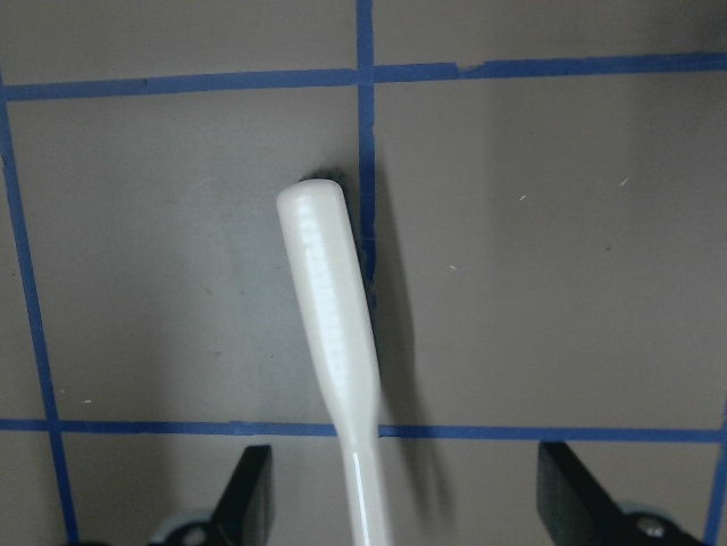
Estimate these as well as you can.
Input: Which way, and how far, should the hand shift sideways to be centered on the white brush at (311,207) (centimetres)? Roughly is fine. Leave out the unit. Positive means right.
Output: -4
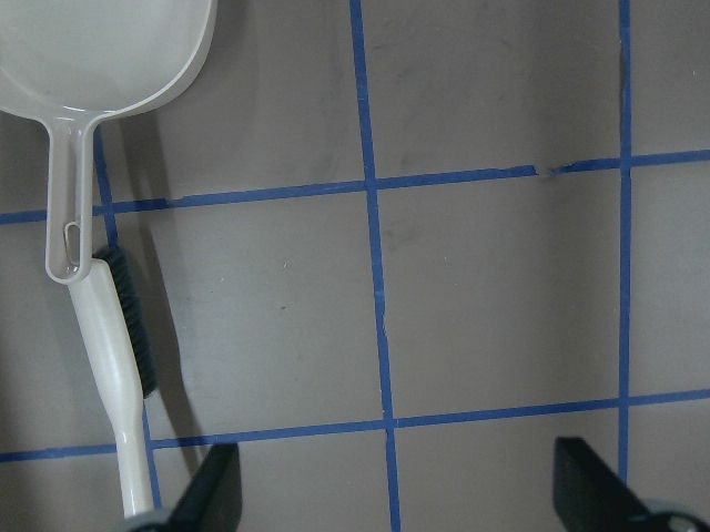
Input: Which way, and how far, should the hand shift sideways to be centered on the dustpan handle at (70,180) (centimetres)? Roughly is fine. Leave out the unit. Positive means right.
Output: -24
